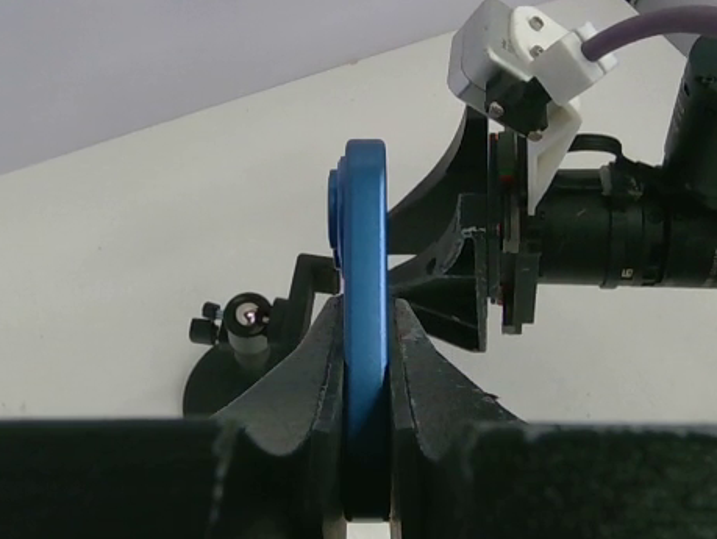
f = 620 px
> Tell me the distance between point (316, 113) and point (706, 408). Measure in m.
0.464
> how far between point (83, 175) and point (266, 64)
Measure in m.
0.208
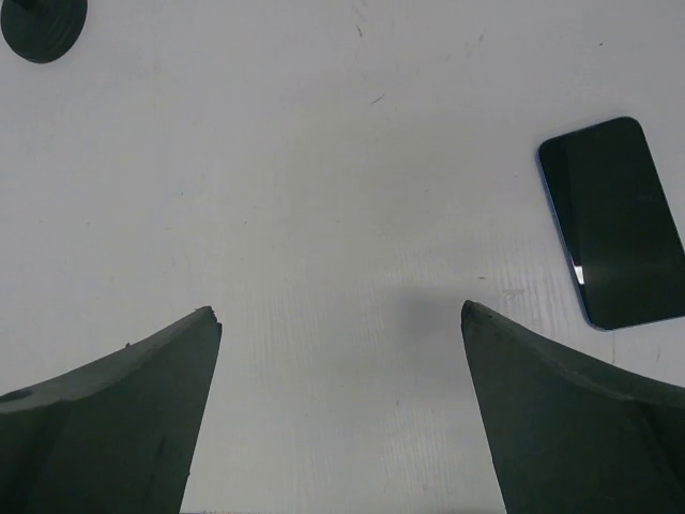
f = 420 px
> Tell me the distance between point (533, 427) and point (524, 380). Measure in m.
0.010
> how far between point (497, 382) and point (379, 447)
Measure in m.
0.245
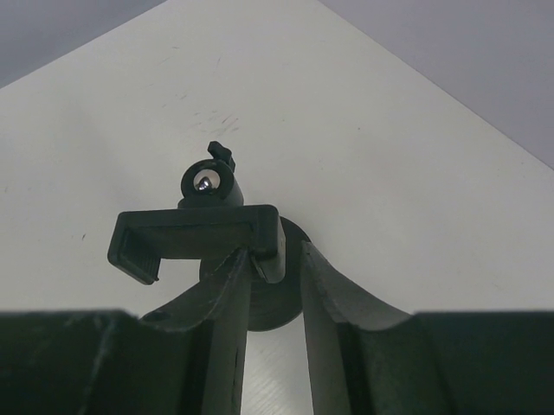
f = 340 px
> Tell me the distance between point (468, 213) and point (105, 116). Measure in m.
0.438
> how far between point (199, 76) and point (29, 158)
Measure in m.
0.233
